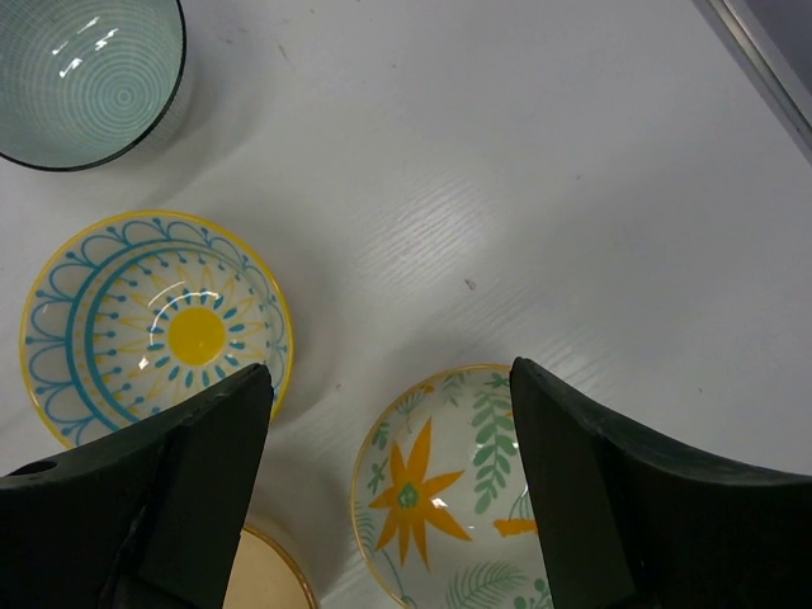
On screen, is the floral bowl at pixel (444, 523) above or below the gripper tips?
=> The floral bowl at pixel (444, 523) appears below the gripper tips in the shot.
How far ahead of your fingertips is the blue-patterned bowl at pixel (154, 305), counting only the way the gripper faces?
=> The blue-patterned bowl at pixel (154, 305) is 8.8 cm ahead.
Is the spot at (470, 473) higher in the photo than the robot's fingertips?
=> No.
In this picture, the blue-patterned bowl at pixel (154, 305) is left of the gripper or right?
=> My answer: left.
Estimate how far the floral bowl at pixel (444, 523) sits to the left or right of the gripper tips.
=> 2.4 cm to the right, approximately.
